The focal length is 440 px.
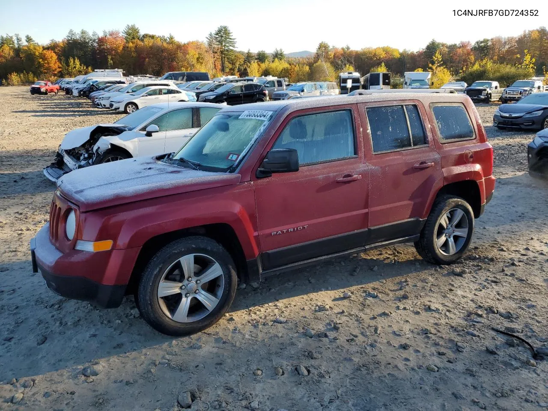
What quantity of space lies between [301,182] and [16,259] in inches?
145

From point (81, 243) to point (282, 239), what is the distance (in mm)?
1624

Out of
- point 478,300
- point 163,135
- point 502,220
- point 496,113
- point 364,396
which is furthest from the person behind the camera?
point 496,113

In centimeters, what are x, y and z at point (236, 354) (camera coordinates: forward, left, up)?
(335, 29, -115)

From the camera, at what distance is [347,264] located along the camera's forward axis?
498 centimetres

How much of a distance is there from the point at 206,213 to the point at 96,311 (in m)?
1.54

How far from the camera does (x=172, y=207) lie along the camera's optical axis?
3322 millimetres

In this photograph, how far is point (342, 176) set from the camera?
4004 millimetres

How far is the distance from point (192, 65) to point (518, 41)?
5997 cm

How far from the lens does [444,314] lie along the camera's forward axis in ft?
12.8

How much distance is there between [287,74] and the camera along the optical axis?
6762 centimetres

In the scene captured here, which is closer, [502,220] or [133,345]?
[133,345]

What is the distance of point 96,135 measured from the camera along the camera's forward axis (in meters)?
9.42

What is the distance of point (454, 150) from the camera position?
4648 millimetres

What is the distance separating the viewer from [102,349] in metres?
3.44

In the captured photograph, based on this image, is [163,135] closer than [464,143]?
No

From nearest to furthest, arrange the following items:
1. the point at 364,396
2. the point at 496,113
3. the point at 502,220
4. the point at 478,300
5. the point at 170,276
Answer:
the point at 364,396
the point at 170,276
the point at 478,300
the point at 502,220
the point at 496,113

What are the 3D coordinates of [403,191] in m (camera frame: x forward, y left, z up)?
(4.38, -1.30, 0.14)

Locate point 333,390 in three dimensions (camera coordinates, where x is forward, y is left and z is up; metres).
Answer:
(2.93, -0.40, -1.24)

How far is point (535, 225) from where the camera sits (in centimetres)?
622

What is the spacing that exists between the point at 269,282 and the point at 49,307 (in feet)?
6.97

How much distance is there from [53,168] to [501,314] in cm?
848

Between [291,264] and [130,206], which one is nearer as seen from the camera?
[130,206]
